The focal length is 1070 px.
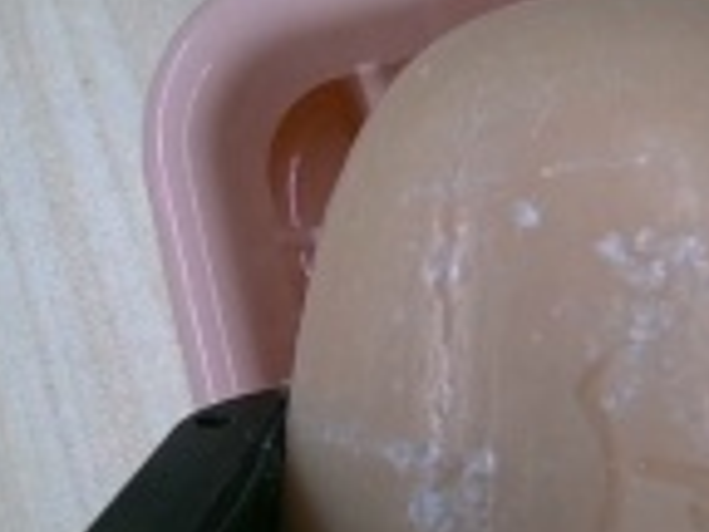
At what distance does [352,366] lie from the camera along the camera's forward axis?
0.078 meters

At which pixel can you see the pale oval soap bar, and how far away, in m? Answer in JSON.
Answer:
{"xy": [622, 460], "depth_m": 0.069}

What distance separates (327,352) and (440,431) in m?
0.012

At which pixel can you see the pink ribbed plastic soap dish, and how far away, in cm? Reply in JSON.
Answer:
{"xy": [228, 66], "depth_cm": 11.8}

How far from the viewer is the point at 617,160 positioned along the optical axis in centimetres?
7.3

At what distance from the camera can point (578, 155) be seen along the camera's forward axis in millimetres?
74

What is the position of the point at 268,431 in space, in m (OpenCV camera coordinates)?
(-0.007, 0.013, 0.087)

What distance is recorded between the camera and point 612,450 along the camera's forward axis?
0.228 ft

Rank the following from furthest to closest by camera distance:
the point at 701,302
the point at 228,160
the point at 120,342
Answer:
1. the point at 120,342
2. the point at 228,160
3. the point at 701,302

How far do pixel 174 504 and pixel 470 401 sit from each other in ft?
0.071

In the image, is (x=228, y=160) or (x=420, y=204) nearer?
(x=420, y=204)

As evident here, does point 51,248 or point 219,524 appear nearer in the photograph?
point 219,524

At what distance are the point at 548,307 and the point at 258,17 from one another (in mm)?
58

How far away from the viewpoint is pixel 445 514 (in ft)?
0.236

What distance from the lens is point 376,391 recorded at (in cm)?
7.6

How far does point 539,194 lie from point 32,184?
0.102 meters

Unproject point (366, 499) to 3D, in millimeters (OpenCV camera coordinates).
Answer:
(1, 17, 75)

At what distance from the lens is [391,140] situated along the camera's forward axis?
8.1cm

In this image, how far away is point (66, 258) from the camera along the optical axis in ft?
0.511
